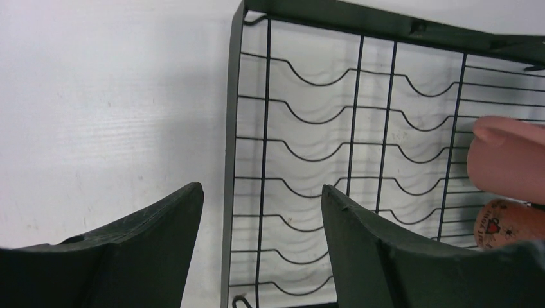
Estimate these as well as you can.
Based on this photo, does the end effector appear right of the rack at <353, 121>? Nope.
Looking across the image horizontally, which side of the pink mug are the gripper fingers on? left
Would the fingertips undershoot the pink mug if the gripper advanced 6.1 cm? Yep.
